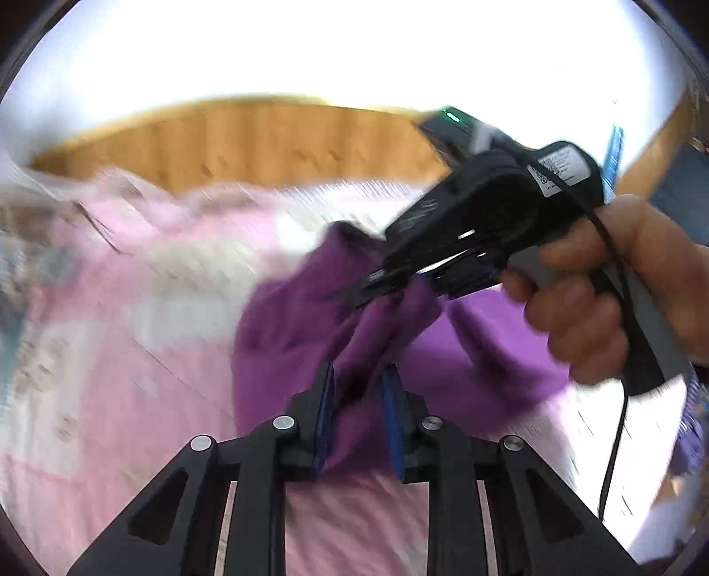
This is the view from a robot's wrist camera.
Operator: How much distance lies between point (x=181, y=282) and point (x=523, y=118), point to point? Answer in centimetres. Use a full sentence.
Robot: distance from point (x=181, y=282) to point (x=523, y=118) is roughly 89.4 centimetres
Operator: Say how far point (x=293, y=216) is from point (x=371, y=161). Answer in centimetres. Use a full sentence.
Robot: The vector from point (x=293, y=216) to point (x=371, y=161) has a length of 24.1 centimetres.
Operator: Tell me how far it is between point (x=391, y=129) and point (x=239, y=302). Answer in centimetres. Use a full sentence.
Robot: Going straight from point (x=391, y=129) to point (x=239, y=302) covers 48.9 centimetres.
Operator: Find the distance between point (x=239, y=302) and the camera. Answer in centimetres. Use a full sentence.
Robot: The z-distance from the camera to point (x=239, y=302) is 31.4 centimetres.
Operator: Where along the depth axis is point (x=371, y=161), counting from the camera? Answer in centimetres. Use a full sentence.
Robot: Point (x=371, y=161) has a depth from the camera of 56.8 centimetres.
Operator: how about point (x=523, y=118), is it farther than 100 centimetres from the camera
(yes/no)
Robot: No.
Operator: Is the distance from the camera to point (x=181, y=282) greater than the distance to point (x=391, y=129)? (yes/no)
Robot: No.
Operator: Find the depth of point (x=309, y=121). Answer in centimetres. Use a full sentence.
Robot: From where the picture was taken, point (x=309, y=121) is about 47.3 centimetres away.
